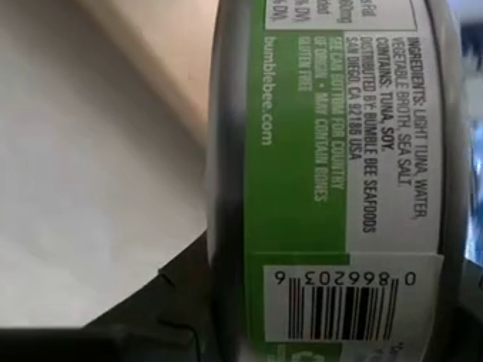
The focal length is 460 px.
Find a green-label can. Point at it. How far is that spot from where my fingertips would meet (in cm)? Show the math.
Where the fingertips would meet: at (303, 239), depth ≈ 11.0 cm
Green-label can: at (335, 154), depth ≈ 6.5 cm
Ahead = object depth − fingertip depth = 6.5 − 11.0 = -4.5 cm
Right of the fingertips ≈ 0.0 cm
Down from the fingertips ≈ -2.0 cm
Total distance = √(ahead² + right² + down²) = √((-4.5)² + 0.0² + (-2.0)²) = 4.9 cm
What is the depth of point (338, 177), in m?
0.064
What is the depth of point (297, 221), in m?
0.065
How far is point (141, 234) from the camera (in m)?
0.265
